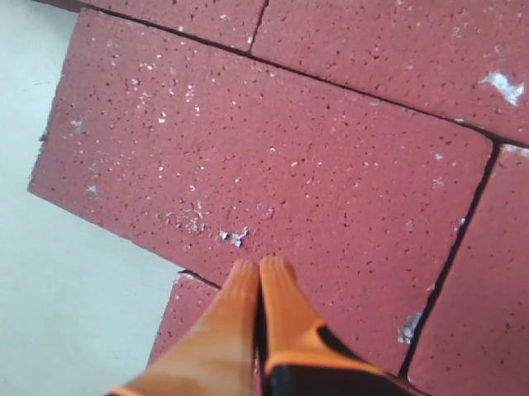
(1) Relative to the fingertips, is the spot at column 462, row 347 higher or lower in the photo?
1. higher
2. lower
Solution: 2
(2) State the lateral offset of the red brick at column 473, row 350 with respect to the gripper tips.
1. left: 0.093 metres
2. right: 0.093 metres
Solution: 2
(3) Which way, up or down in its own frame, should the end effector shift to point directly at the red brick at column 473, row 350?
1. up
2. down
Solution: 2
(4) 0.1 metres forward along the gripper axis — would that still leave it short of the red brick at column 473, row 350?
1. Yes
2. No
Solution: 2
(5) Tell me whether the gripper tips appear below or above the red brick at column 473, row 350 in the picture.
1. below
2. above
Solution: 2
